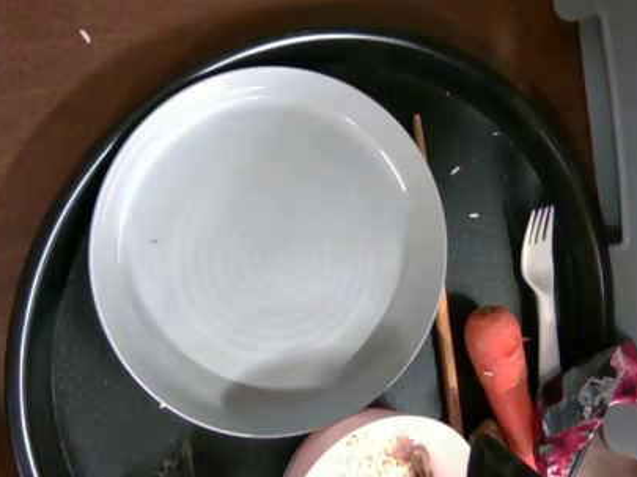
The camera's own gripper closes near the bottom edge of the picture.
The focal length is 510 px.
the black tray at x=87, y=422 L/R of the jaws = left
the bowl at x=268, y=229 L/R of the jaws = left
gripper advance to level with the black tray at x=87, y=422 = 12.3 cm
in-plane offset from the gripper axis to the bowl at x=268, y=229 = 3.5 cm left and 2.1 cm down
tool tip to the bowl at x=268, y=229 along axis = 18.5 cm
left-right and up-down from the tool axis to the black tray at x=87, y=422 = 12.1 cm left and 9.9 cm down
